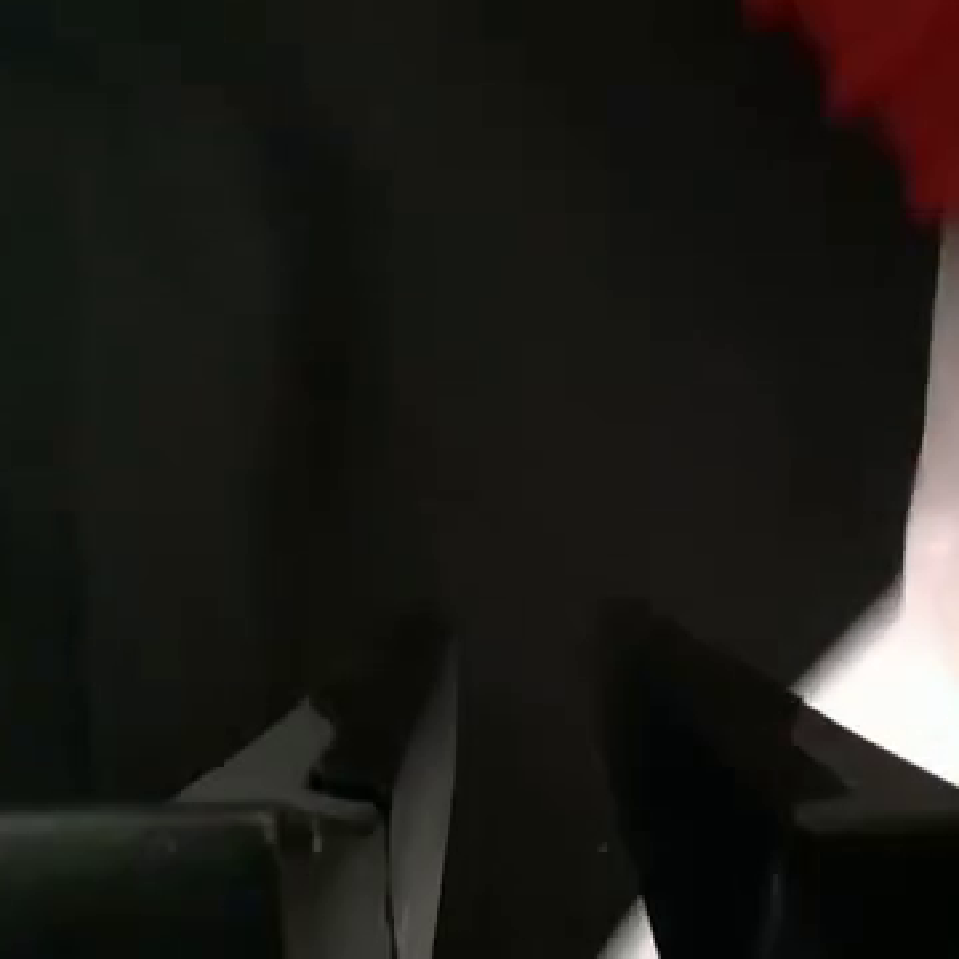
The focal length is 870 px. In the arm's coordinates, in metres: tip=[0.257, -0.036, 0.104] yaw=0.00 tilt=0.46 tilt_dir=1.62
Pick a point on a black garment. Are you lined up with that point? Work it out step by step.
Black garment: pixel (185, 342)
Spot straight below the gripper: (496, 604)
Offset right in the image: about -0.074 m
Offset up in the image: about 0.062 m
Image right, in the arm's axes = (cos(yaw), sin(yaw)) = (cos(0.00), sin(0.00)) = (1.000, 0.000)
Image up, in the arm's axes = (-sin(yaw), cos(yaw)) = (0.000, 1.000)
Move = offset right * image right + offset up * image up = -0.074 * (1.000, 0.000) + 0.062 * (0.000, 1.000) = (-0.074, 0.062) m
Target = tip + move = (0.257, -0.036) + (-0.074, 0.062) = (0.183, 0.026) m
Distance to move = sqrt((-0.074)^2 + 0.062^2) = 0.097 m
Lined up (within 0.02 m)? 0.097 >= 0.02, so no
